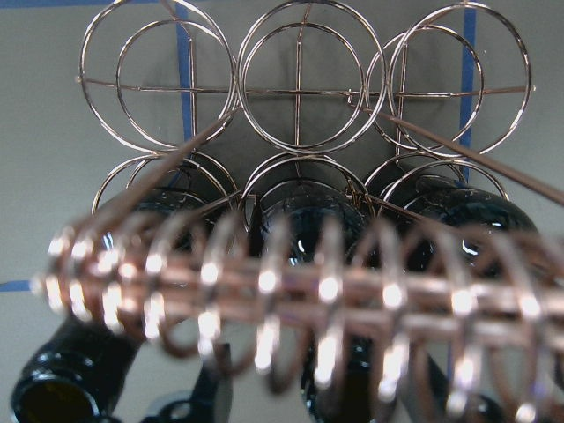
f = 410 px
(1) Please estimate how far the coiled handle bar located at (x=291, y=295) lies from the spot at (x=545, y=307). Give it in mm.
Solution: 69 mm
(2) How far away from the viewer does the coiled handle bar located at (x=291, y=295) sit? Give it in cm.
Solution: 11.4 cm
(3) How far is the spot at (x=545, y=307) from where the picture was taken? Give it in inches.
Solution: 4.4 in
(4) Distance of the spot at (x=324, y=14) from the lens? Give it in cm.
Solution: 32.8 cm
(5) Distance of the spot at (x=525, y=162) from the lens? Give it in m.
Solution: 0.360 m
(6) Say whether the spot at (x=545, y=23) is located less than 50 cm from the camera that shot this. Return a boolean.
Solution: true
